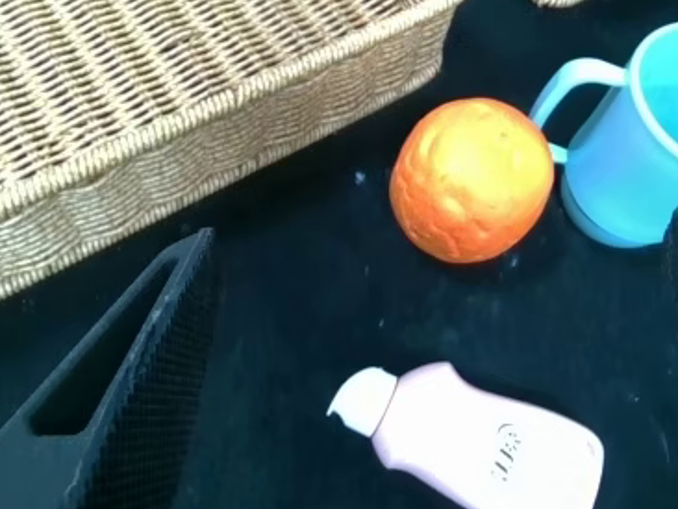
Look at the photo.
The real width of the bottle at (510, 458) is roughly 4.6 cm.
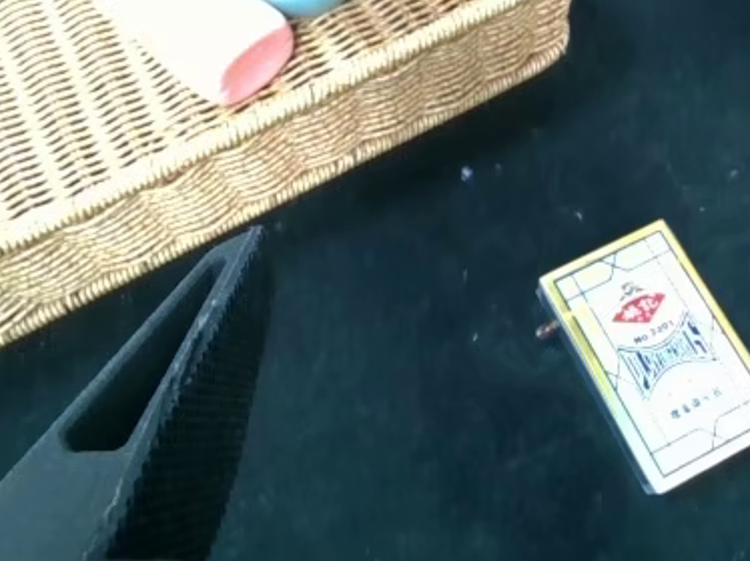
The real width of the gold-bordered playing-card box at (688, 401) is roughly 6.1 cm.
